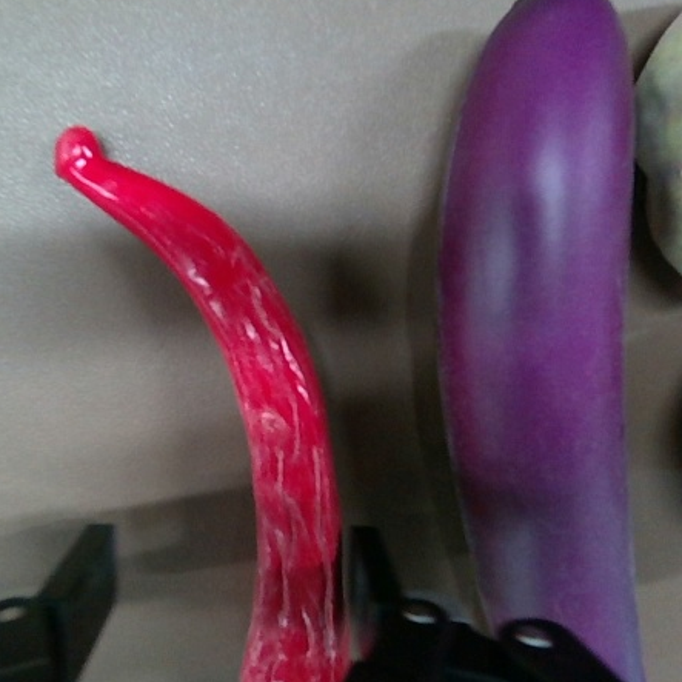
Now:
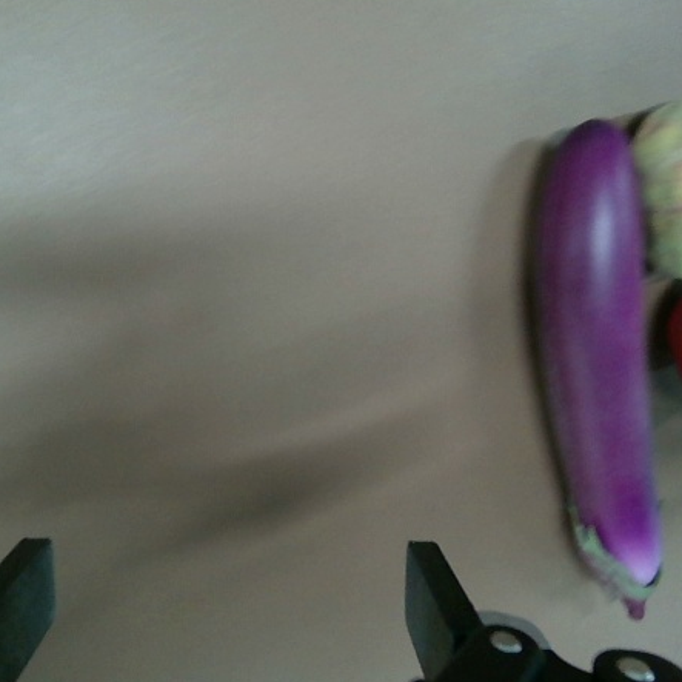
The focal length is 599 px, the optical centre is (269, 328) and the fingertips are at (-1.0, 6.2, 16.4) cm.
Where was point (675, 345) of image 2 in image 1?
out of view
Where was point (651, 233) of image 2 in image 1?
[672, 210]
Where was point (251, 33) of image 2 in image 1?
out of view
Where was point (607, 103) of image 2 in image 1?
out of view
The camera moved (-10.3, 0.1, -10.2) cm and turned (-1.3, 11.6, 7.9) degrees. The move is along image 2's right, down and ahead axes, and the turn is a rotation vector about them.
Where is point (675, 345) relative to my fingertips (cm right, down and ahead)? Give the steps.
Same point in image 1: out of view, so can't triangulate
Depth ≈ 27.6 cm
Right of the camera ≈ 18.9 cm
Down from the camera ≈ 0.8 cm
From the fingertips = (right, down, depth) − fingertips = (18.9, 0.8, 27.6) − (-1.0, 6.2, 16.4) = (19.9, -5.4, 11.2) cm
Would closing now pinch that exact spot? no
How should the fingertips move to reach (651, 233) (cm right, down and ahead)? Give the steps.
Same point in image 1: (672, 210)
Lens distortion: small
Without the rotation = (672, 210) rotated by (1.3, -11.6, -7.9) degrees = (499, 167)
Shift in x = 499 − 651 = -152 px
Pixels from centre = 499 − 269 = 230 px
Depth = (focal length × move right − pixels from centre × move ahead) ÷ shift = (599 × (-10.3) − 230 × (-10.2)) ÷ (-152) = (-6169.7 − (-2346)) ÷ (-152) = -3823.7 ÷ (-152) = 25.2 cm
Right of the camera ≈ 16.3 cm
Down from the camera ≈ -4.0 cm
From the fingertips = (right, down, depth) − fingertips = (16.3, -4.0, 25.2) − (-1.0, 6.2, 16.4) = (17.3, -10.2, 8.8) cm
Would closing now pinch that exact spot? no
